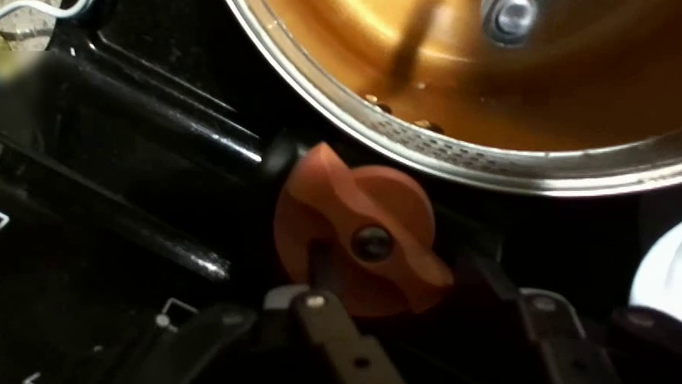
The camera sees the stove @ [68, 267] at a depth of 17.4 cm.
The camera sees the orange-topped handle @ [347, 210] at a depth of 15.6 cm.
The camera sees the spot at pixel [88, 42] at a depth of 30.2 cm.
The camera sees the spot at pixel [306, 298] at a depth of 12.6 cm.
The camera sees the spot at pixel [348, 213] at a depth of 15.6 cm.
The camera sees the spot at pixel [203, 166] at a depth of 31.4 cm.
